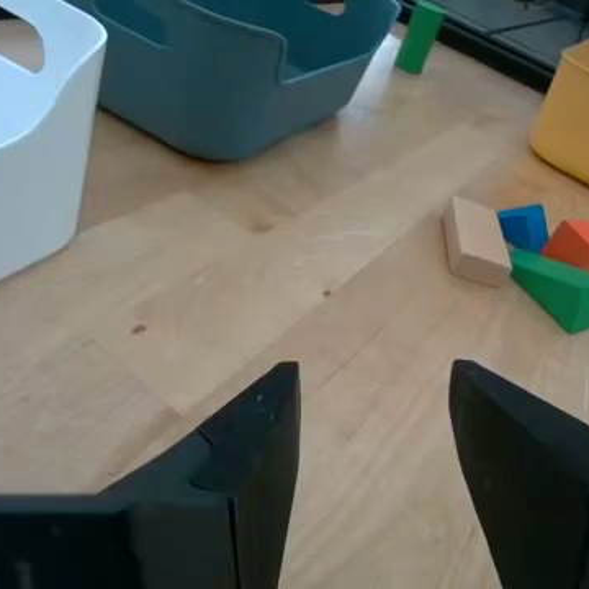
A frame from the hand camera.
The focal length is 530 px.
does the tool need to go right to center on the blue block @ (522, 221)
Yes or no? yes
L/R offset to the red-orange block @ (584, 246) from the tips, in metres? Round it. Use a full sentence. The off-center distance of the red-orange block @ (584, 246) from the gripper centerline is 0.13 m right.
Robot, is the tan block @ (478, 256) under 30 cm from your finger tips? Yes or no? yes
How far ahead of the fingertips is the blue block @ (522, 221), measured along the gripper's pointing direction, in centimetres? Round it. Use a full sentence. The forward distance from the fingertips along the gripper's pointing direction to the blue block @ (522, 221) is 22 cm.
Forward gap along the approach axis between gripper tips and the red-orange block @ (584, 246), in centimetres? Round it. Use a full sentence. The forward distance from the fingertips along the gripper's pointing direction to the red-orange block @ (584, 246) is 19 cm.
